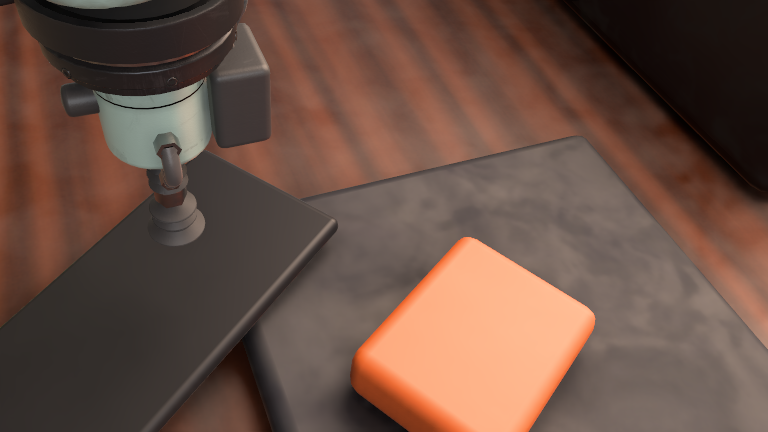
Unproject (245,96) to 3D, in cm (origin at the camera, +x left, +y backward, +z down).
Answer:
(5.1, -25.2, -4.4)

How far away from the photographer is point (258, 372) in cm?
32.9

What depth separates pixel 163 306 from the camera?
1.101 feet

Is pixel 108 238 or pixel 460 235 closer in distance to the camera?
pixel 108 238

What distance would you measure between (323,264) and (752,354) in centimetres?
23.0

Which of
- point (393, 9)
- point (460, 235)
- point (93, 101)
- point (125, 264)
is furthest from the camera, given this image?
point (393, 9)

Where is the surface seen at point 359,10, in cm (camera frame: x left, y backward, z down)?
(2.0, -57.6, -17.2)

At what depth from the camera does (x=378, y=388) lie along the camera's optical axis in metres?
0.300

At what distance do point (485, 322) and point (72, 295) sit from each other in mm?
202

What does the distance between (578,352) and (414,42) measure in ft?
1.032

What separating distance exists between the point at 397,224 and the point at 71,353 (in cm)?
18.0

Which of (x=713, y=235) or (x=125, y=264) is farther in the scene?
(x=713, y=235)

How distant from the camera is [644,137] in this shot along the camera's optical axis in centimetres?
50.5

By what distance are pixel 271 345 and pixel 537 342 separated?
12.6cm

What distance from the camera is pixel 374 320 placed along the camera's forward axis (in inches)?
13.76

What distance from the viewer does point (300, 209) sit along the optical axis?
0.371 meters

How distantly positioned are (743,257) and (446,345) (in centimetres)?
23.8

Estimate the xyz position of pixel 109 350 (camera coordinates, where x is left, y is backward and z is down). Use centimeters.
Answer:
(12.8, -32.1, 6.3)

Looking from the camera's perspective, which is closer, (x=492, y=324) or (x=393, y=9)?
(x=492, y=324)

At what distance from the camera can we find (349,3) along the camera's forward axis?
1.908 feet

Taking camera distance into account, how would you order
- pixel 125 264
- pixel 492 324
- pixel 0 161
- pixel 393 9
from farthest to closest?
pixel 393 9
pixel 0 161
pixel 125 264
pixel 492 324

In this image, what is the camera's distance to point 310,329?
0.342 meters

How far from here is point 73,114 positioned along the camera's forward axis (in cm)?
24.1
